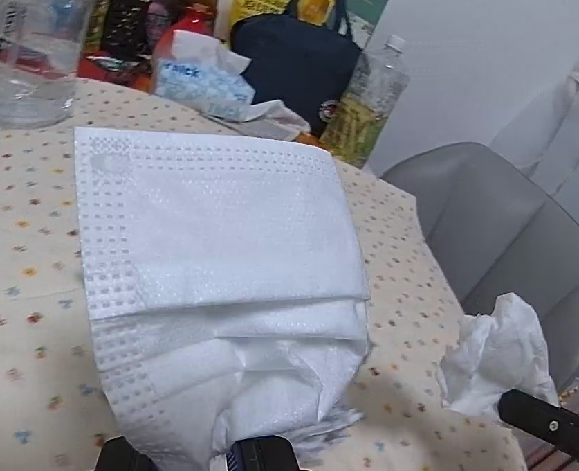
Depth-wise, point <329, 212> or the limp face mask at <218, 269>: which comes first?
The limp face mask at <218, 269>
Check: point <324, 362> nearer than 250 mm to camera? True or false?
True
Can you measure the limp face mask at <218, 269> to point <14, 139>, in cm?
36 cm
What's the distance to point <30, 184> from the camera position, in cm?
29 cm
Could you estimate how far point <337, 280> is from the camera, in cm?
10 cm
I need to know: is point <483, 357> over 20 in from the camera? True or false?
False
